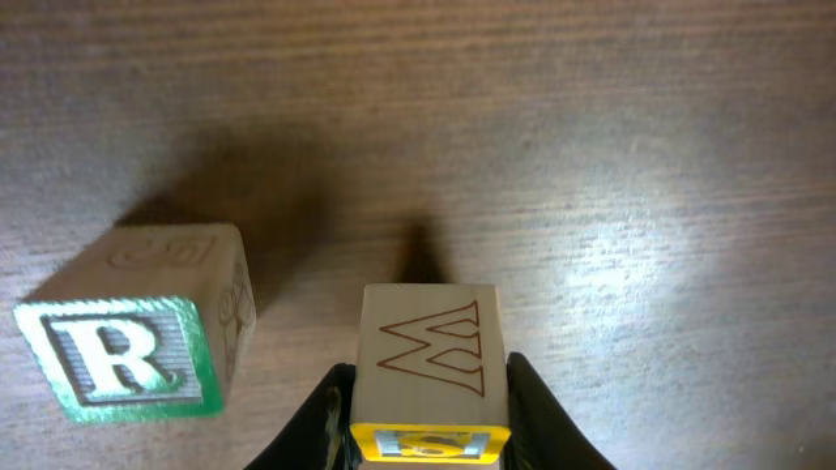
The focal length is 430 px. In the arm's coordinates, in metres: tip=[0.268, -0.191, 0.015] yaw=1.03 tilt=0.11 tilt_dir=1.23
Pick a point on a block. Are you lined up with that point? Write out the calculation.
Block: pixel (137, 320)
Spot straight below the gripper: (414, 385)
Error right in the image ≈ -0.051 m
Error up in the image ≈ 0.024 m
Image right, in the arm's axes = (cos(yaw), sin(yaw)) = (cos(1.03), sin(1.03)) = (0.515, 0.857)
Image up, in the arm's axes = (-sin(yaw), cos(yaw)) = (-0.857, 0.515)
Move = error right * image right + error up * image up = -0.051 * (0.515, 0.857) + 0.024 * (-0.857, 0.515) = (-0.047, -0.031) m
Goal = tip + move = (0.268, -0.191) + (-0.047, -0.031) = (0.221, -0.222) m
Length of the move = sqrt((-0.047)^2 + (-0.031)^2) = 0.056 m
Lined up (within 0.02 m)? 0.056 >= 0.02, so no
